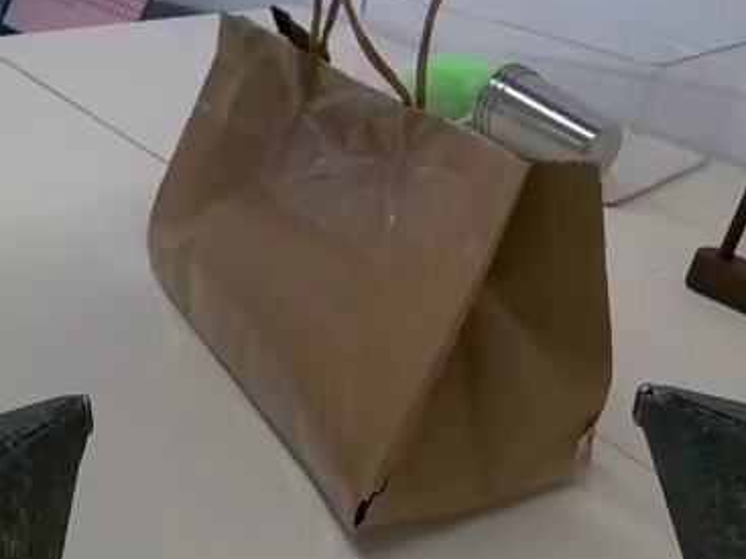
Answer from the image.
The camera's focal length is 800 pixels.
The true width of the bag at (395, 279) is 4.9 inches.
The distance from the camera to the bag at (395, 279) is 9.8 inches.
